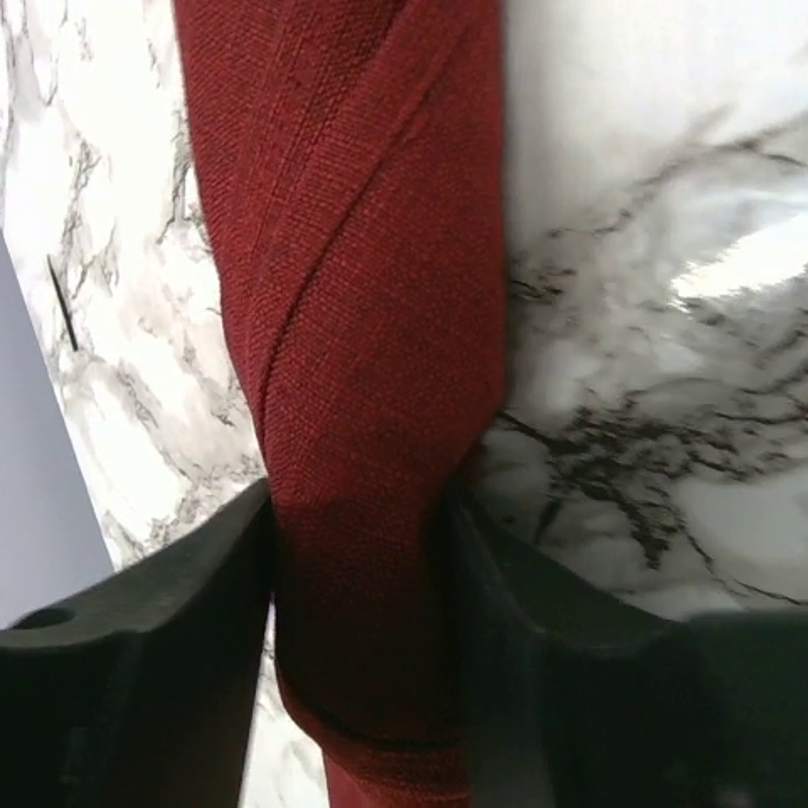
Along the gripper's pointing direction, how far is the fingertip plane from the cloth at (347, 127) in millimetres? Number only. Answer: 21
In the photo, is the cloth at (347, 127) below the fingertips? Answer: no
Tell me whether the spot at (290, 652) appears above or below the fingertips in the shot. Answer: below
